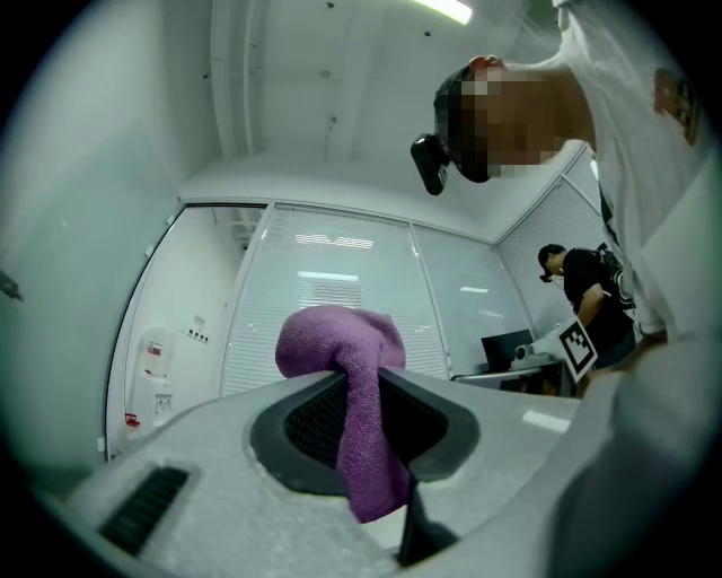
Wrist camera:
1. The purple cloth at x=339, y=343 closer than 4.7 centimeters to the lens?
No
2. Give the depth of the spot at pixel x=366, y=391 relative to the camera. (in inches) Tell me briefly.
The spot at pixel x=366, y=391 is at a depth of 3.1 inches.
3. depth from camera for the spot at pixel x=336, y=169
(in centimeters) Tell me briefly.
The camera is separated from the spot at pixel x=336, y=169 by 179.6 centimeters.
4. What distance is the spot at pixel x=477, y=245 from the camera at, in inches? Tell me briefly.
The spot at pixel x=477, y=245 lies at roughly 68.2 inches from the camera.
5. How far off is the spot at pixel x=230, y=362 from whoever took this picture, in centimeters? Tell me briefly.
In this image, the depth of the spot at pixel x=230, y=362 is roughly 68.8 centimeters.
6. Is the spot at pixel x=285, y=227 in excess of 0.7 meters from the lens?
Yes
